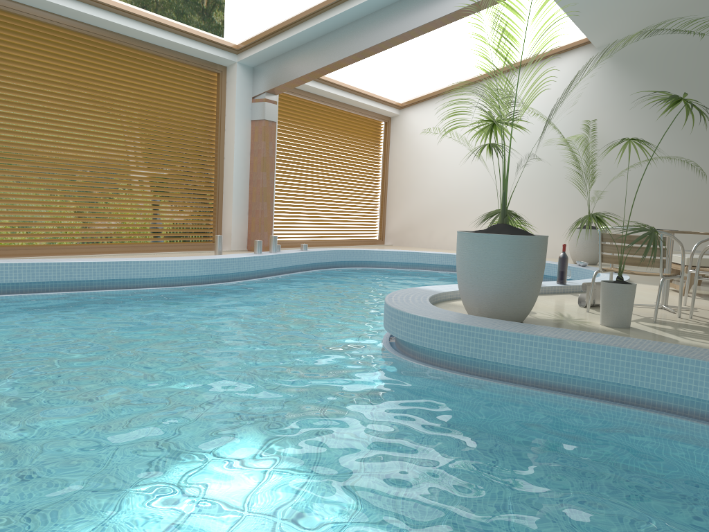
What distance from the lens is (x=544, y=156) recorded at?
41.2ft

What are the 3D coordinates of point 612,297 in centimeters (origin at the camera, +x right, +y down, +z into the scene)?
(188, 23, 447)

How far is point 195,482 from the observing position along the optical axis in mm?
2235

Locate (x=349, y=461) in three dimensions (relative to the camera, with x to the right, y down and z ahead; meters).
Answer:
(-0.02, 0.79, 2.49)

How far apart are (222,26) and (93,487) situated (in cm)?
2156

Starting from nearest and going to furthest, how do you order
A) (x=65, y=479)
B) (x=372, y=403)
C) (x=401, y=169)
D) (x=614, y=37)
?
(x=65, y=479) < (x=372, y=403) < (x=614, y=37) < (x=401, y=169)

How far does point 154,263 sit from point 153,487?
17.3ft

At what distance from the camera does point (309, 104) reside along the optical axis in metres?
12.3

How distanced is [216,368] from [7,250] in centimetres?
491

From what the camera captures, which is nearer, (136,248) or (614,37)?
(136,248)

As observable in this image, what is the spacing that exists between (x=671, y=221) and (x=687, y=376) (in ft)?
30.2

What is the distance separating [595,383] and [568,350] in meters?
0.26

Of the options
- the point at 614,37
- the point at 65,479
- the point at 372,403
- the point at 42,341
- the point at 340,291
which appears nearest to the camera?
the point at 65,479

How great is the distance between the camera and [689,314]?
5142 millimetres

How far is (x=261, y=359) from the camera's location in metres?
4.08

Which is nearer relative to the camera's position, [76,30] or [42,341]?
[42,341]

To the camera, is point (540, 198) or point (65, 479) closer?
point (65, 479)

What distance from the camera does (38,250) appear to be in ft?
25.1

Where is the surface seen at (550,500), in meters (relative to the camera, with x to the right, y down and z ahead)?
(0.71, 0.85, 2.23)

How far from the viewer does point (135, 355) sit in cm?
403

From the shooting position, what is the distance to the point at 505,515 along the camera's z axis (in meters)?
2.10

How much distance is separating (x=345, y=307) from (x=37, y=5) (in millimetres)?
5178

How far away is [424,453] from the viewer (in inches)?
103
